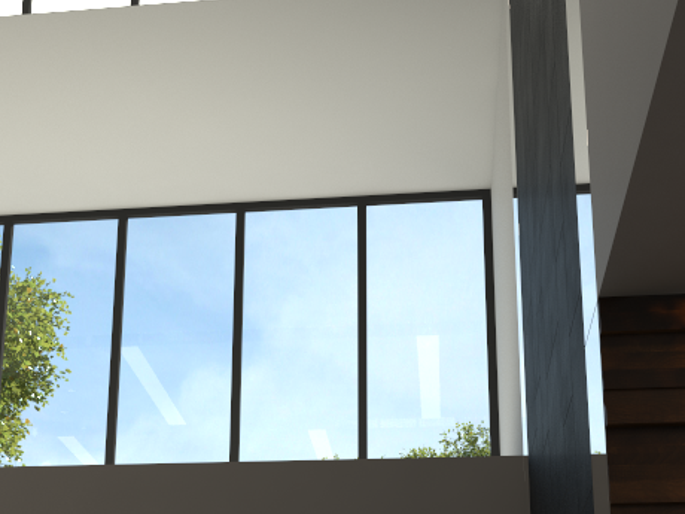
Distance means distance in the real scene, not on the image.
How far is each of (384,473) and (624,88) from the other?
361cm

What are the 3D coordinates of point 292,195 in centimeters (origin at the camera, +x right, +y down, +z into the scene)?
(-36, -42, 930)

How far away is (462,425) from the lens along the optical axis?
28.0ft

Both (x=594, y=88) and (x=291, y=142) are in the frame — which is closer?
(x=594, y=88)

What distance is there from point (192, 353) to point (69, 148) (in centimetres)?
161

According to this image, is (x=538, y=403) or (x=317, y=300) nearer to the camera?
(x=538, y=403)

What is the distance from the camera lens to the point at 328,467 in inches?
240

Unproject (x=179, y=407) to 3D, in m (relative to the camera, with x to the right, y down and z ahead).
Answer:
(-1.12, 1.03, 8.76)

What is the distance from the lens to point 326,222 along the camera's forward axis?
9.27m

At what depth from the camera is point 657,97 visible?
2392mm

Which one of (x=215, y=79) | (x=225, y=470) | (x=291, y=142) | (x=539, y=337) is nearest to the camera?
(x=539, y=337)

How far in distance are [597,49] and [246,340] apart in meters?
6.00

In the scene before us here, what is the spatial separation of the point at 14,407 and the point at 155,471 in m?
3.05

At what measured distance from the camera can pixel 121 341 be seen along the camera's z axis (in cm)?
900

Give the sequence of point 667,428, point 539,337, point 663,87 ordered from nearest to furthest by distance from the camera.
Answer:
point 663,87
point 667,428
point 539,337

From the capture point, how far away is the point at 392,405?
8.64 m

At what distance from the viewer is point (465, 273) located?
902cm

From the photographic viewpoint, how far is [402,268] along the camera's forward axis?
907 cm

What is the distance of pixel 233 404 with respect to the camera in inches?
343

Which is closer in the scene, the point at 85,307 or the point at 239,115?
the point at 239,115

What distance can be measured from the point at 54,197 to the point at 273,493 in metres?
3.98

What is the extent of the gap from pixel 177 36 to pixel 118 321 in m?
2.32

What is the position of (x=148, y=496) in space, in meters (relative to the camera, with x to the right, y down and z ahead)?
(-0.94, 1.15, 6.09)
